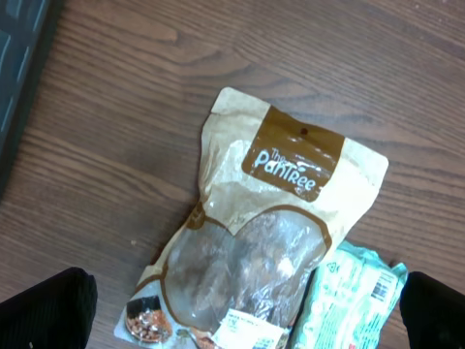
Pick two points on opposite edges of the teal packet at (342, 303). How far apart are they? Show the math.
True span ≈ 7.1 cm
Opposite edges: (309, 290), (385, 321)
Span in pixels = √((385 − 309)² + (321 − 290)²) = 82 px
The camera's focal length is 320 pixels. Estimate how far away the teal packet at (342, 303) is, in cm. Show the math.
Depth = focal length × true span / span in pixels = 320 × 7.1 / 82 = 27.7 cm
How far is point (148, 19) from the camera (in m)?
0.264
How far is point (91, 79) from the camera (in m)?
0.263
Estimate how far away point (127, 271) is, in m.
0.275
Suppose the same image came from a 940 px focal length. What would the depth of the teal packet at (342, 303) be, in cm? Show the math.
Depth = focal length × true span / span in pixels = 940 × 7.1 / 82 = 81.4 cm
